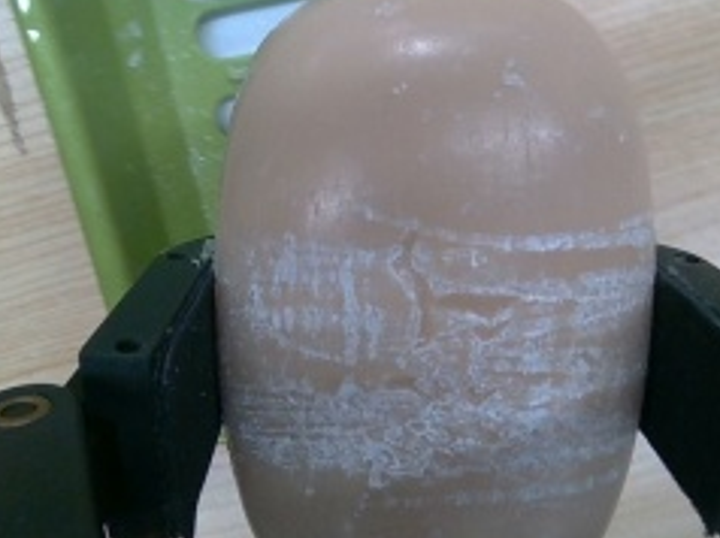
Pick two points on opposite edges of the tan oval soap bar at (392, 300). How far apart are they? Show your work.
Physical size ≈ 5.1 cm
Edges: (219, 300), (648, 300)
Size in the image = 648 − 219 = 429 px
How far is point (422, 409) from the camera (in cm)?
7.3
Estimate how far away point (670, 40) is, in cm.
14.6
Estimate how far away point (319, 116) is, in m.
0.067
